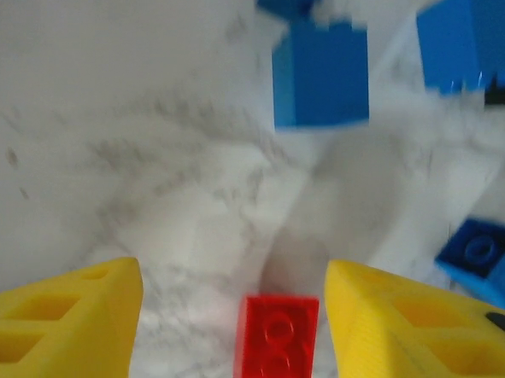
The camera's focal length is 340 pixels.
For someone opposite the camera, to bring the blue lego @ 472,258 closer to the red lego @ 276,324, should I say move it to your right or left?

right

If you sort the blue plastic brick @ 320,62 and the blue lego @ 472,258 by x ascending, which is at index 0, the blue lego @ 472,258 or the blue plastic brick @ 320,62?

the blue plastic brick

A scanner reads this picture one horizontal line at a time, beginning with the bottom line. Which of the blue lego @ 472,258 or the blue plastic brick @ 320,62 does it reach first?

the blue lego

